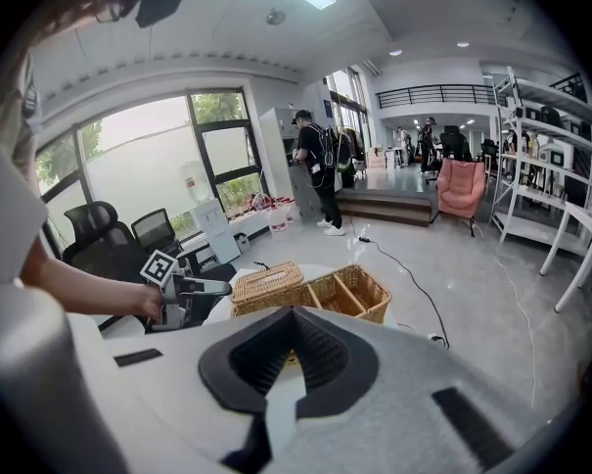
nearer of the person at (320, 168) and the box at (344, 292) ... the box
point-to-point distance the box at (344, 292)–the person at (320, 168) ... 1.54 m
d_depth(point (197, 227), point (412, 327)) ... 1.34 m
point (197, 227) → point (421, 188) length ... 3.94 m
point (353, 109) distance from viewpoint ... 3.94 m
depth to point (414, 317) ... 0.77 m
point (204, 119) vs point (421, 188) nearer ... point (204, 119)
